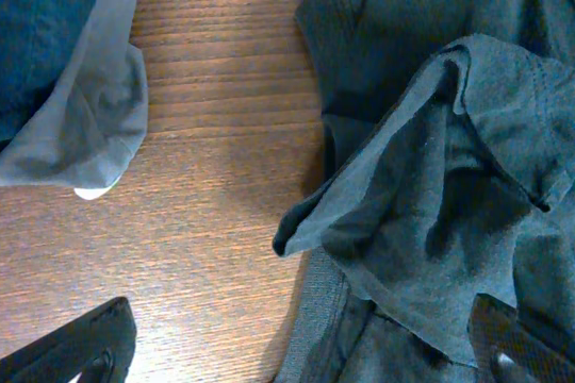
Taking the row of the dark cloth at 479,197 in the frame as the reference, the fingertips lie below it.
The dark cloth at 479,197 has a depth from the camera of 160 millimeters.
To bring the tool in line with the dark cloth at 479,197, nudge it right.
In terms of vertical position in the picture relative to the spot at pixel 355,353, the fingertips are further up.
